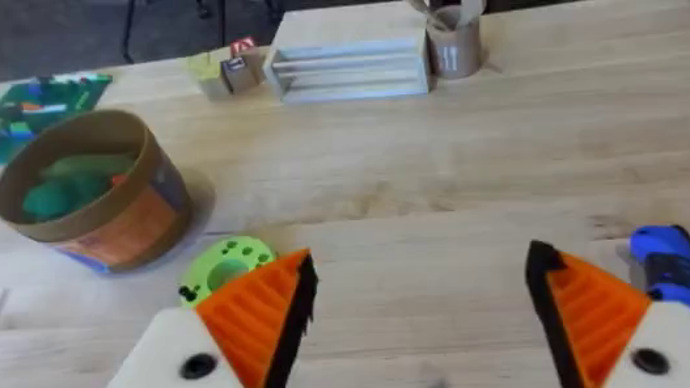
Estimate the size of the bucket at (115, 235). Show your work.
Real span: about 16.0 cm
Edges: (38, 136), (158, 256)
Span in pixels = sqrt((158 - 38)^2 + (256 - 136)^2) = 170 px
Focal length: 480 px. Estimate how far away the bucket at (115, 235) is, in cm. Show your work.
Distance = focal length * real span / span in pixels = 480 * 16.0 / 170 = 45.2 cm
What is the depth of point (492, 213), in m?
0.447
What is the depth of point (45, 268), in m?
0.495
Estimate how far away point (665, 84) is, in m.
0.506
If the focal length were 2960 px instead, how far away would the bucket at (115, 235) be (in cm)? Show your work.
Distance = focal length * real span / span in pixels = 2960 * 16.0 / 170 = 278.6 cm
